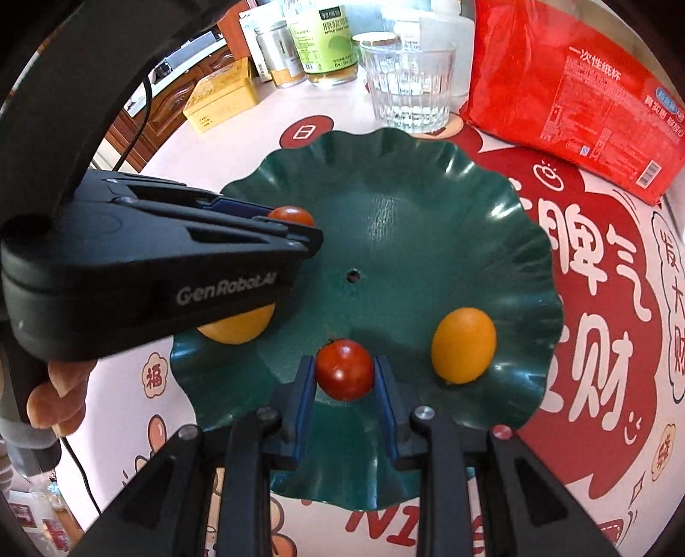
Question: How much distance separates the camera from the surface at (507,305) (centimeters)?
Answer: From the viewpoint of this photo, the surface at (507,305) is 12.2 centimetres away.

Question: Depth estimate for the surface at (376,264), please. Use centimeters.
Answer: The surface at (376,264) sits 15.2 centimetres from the camera.

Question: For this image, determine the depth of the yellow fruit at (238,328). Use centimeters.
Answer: The estimated depth of the yellow fruit at (238,328) from the camera is 12.5 centimetres.

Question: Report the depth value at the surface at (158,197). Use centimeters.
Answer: The surface at (158,197) lies at roughly 9.3 centimetres from the camera.

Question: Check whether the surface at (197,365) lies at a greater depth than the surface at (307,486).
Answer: yes

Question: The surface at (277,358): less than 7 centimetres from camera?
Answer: no

